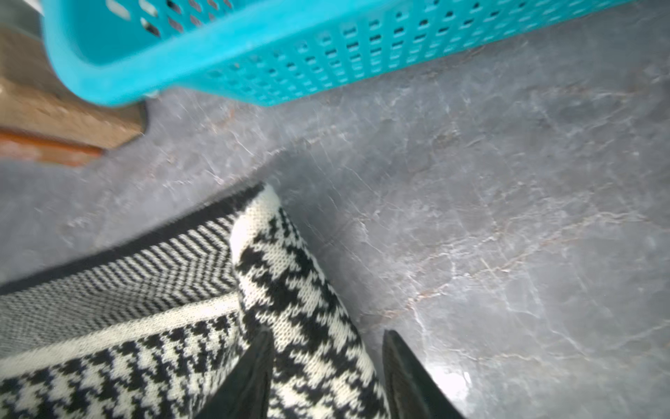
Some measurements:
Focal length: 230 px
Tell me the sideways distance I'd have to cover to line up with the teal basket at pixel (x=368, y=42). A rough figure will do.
Maybe 2cm right.
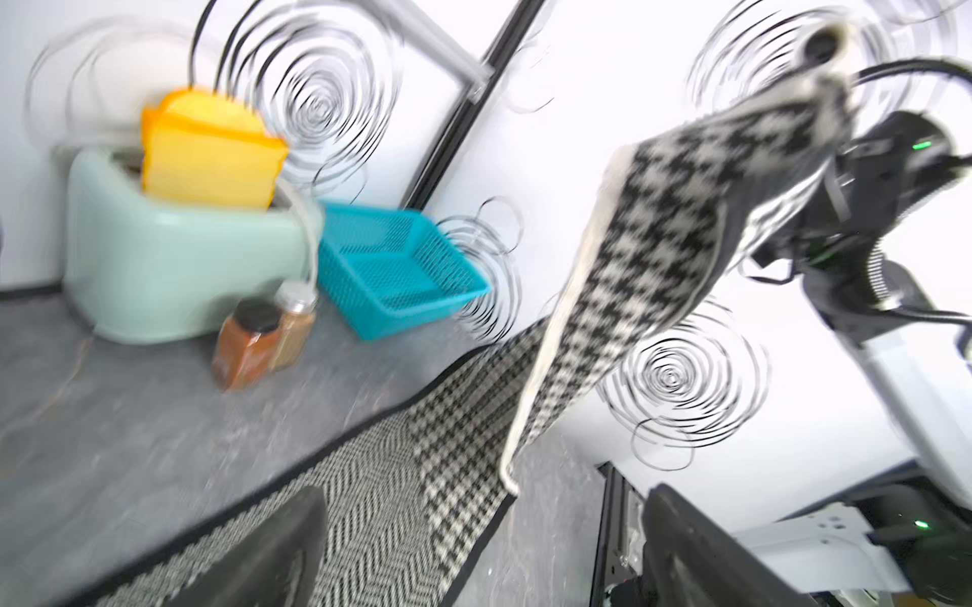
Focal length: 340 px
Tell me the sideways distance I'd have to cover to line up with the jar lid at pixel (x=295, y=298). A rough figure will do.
Maybe 22cm left.
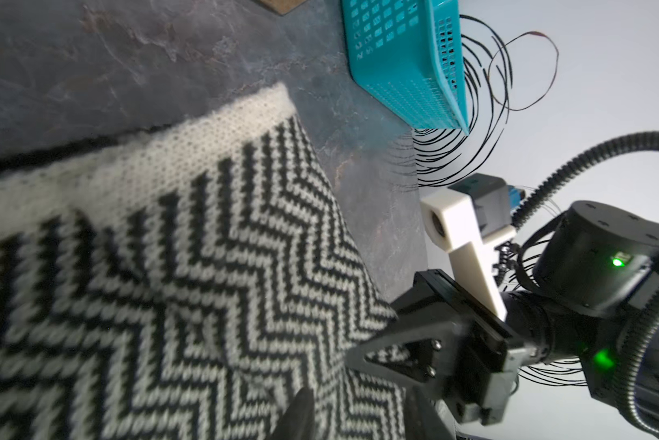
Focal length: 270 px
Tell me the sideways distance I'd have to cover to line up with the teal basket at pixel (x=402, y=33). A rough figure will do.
Maybe 4cm right.
